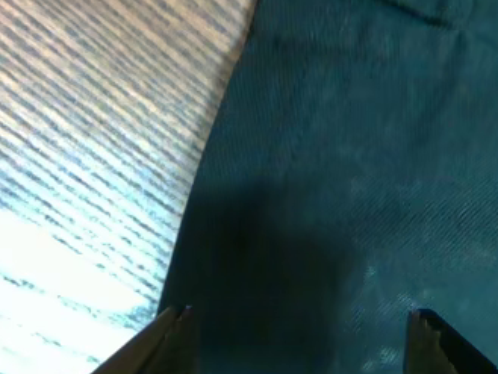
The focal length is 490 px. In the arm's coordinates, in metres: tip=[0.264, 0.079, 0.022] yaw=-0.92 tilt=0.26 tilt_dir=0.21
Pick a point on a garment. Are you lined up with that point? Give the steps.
Garment: at (495, 150)
Going straight down, the gripper lands at: (285, 259)
Offset right in the image ~ 0.055 m
Offset up in the image ~ 0.027 m
Image right, in the arm's axes = (cos(yaw), sin(yaw)) = (cos(-0.92), sin(-0.92)) = (0.606, -0.796)
Image up, in the arm's axes = (-sin(yaw), cos(yaw)) = (0.796, 0.606)
Move = offset right * image right + offset up * image up = 0.055 * (0.606, -0.796) + 0.027 * (0.796, 0.606) = (0.055, -0.027) m
Target = tip + move = (0.264, 0.079) + (0.055, -0.027) = (0.319, 0.052) m
Length of the move = sqrt(0.055**2 + (-0.027)**2) = 0.061 m
Lined up (within 0.02 m)? 0.061 >= 0.02, so no
